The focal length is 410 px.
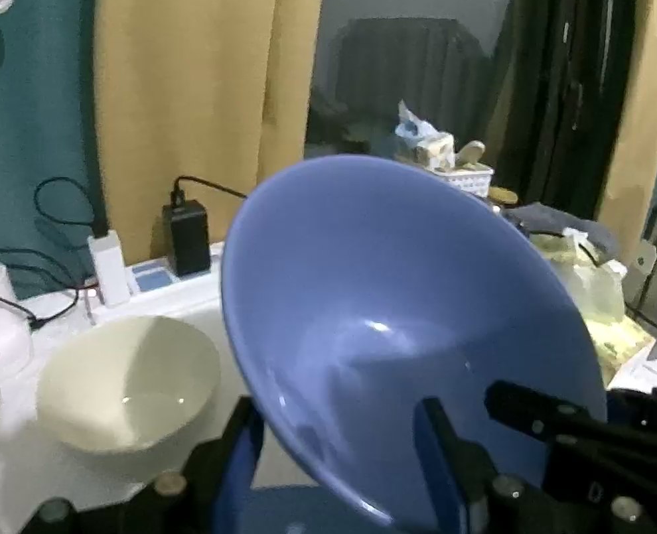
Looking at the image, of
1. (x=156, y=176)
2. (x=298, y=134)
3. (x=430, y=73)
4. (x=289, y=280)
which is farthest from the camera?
(x=430, y=73)

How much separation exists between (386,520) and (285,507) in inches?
4.70

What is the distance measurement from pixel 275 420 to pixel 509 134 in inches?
46.83

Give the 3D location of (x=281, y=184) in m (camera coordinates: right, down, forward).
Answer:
(-0.018, -0.033, 0.159)

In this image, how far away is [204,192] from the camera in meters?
0.41

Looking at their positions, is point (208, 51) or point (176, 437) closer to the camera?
point (176, 437)

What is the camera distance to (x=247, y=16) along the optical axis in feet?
1.06

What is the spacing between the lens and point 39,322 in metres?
0.33

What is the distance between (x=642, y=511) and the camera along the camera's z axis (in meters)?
0.06

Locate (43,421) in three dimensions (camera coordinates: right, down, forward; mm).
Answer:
(-155, 79, 169)

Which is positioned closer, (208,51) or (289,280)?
(289,280)

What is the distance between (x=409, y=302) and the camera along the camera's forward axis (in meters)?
0.22

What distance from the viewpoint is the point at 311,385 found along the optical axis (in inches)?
7.25

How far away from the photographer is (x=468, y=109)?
3.632 feet

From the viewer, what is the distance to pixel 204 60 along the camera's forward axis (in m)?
0.33

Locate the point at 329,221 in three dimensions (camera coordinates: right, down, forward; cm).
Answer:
(0.0, -2.2, 19.2)

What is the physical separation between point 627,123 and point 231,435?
1.07 meters

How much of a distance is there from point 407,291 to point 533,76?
1.02 metres

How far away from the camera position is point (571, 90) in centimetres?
81.2

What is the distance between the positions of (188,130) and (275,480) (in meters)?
0.32

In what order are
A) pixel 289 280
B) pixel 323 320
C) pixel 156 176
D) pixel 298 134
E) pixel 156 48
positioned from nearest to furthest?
pixel 289 280, pixel 323 320, pixel 156 48, pixel 156 176, pixel 298 134

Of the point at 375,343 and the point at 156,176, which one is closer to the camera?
the point at 375,343

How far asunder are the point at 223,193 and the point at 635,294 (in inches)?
17.32
